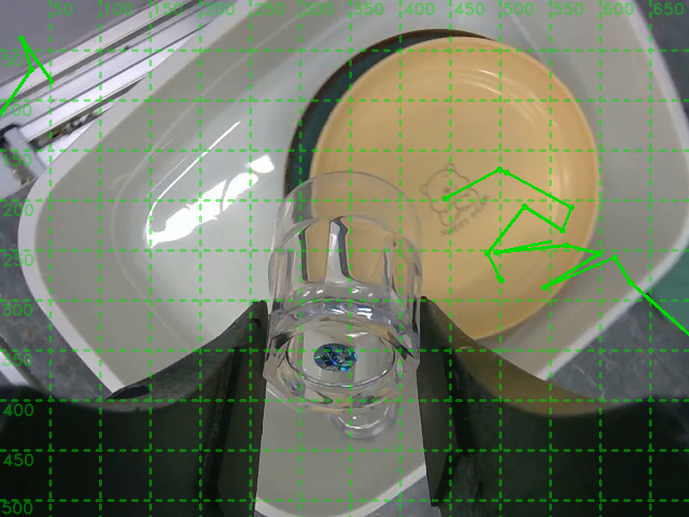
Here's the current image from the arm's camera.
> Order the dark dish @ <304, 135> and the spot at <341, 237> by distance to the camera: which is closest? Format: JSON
{"estimate": "spot at <341, 237>"}
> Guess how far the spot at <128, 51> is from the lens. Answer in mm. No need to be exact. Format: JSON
{"estimate_mm": 274}
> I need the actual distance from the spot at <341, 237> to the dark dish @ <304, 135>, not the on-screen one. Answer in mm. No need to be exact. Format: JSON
{"estimate_mm": 154}
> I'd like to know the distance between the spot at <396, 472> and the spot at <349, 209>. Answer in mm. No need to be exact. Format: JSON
{"estimate_mm": 203}
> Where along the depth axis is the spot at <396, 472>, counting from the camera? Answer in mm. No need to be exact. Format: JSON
{"estimate_mm": 271}
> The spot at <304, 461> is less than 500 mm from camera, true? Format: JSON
{"estimate": true}
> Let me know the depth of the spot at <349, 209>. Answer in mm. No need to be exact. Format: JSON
{"estimate_mm": 143}
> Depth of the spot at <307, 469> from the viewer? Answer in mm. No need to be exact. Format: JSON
{"estimate_mm": 291}
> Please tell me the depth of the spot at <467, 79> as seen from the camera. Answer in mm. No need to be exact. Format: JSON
{"estimate_mm": 280}
